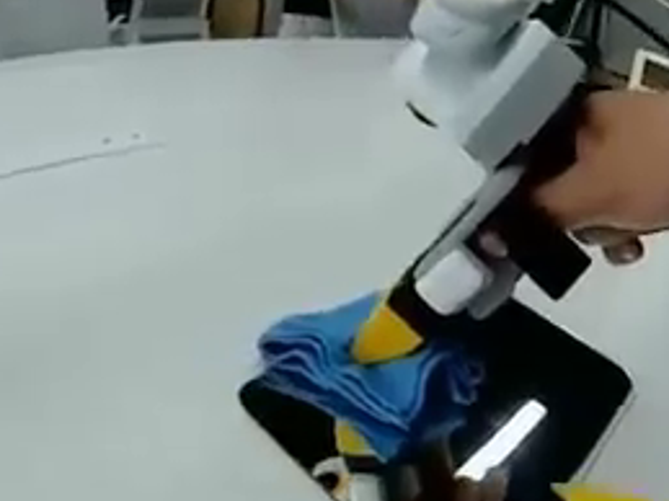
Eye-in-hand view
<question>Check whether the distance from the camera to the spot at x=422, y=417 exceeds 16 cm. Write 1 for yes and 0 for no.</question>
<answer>1</answer>
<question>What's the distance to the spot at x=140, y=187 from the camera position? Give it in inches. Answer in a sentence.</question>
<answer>The z-distance from the camera to the spot at x=140, y=187 is 20.0 in.</answer>
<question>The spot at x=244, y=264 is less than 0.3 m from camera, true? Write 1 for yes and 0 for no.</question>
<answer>0</answer>
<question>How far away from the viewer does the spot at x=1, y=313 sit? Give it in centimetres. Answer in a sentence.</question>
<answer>Looking through the camera, the spot at x=1, y=313 is about 31.2 cm away.</answer>
